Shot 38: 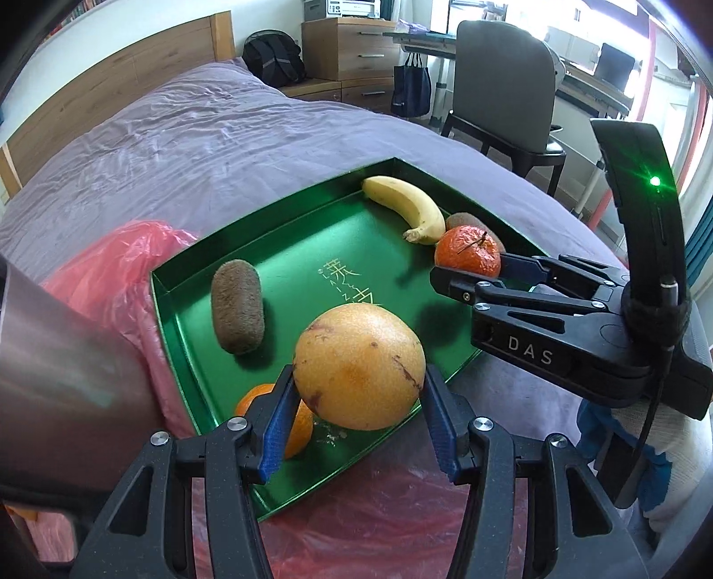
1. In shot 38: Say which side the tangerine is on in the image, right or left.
right
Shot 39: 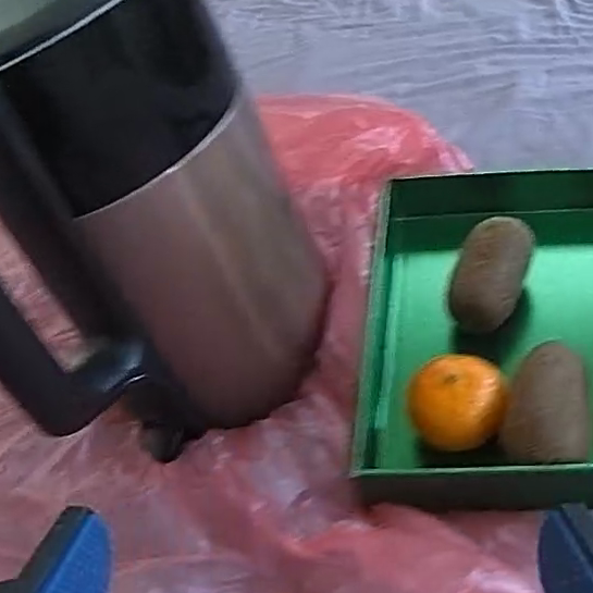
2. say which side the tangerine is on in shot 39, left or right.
right
